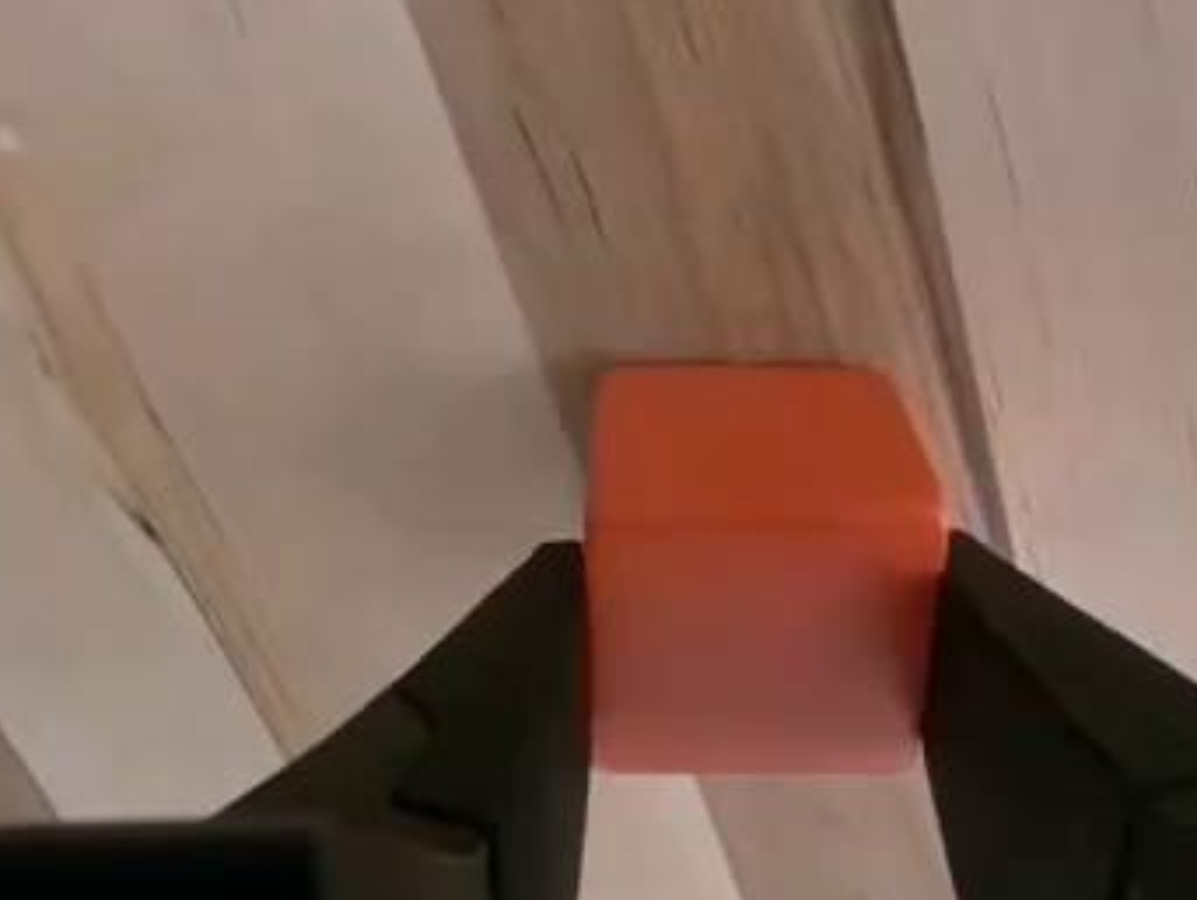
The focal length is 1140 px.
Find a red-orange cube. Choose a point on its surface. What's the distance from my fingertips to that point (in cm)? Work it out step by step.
Where the fingertips would meet: pixel (747, 586), depth ≈ 10.9 cm
Red-orange cube: pixel (768, 530), depth ≈ 9.3 cm
Ahead = object depth - fingertip depth = 9.3 - 10.9 = -1.6 cm
Right of the fingertips ≈ 0.0 cm
Down from the fingertips ≈ -0.7 cm
Total distance = sqrt(ahead^2 + right^2 + down^2) = sqrt((-1.6)^2 + 0.0^2 + (-0.7)^2) = 1.7 cm
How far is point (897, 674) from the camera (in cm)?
9.6
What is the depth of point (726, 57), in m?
0.107
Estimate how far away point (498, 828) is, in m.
0.067
